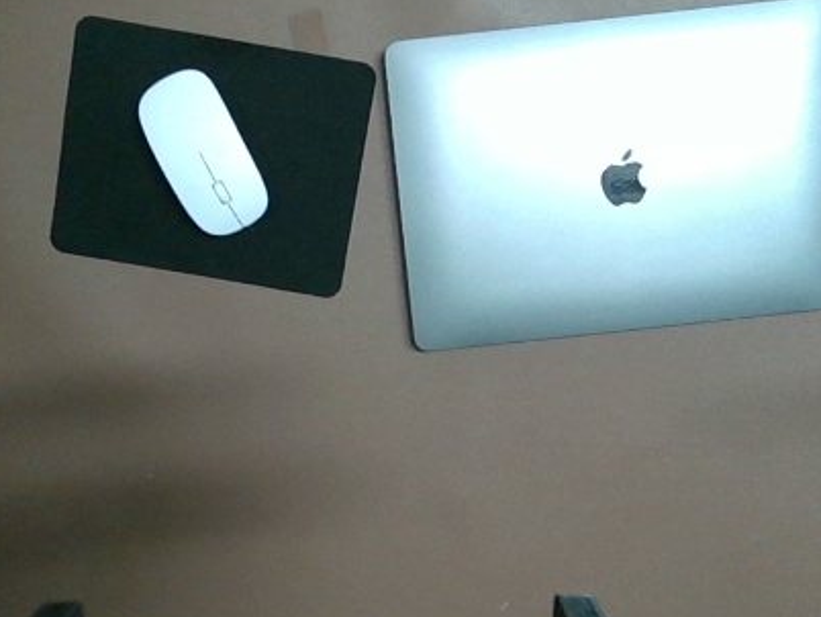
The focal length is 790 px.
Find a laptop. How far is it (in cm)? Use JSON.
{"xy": [609, 174], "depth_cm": 53.8}
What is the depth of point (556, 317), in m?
0.55
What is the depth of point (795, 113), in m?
0.53
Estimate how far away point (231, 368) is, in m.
0.57
